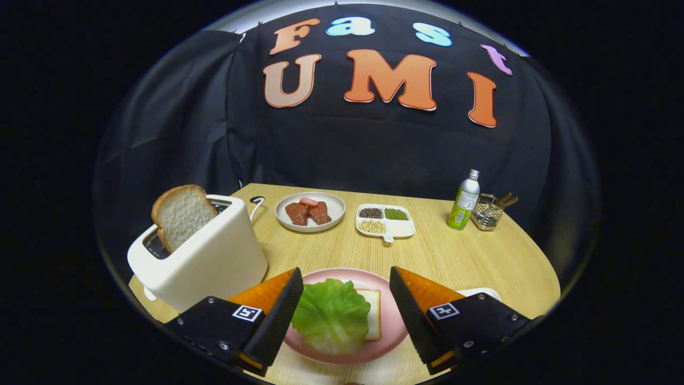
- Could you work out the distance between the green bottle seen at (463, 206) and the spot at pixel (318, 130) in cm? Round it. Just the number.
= 66
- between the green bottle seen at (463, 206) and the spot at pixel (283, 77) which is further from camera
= spot at pixel (283, 77)
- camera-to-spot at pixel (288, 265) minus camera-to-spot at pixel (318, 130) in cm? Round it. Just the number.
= -39
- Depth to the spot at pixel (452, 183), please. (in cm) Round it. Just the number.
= 70
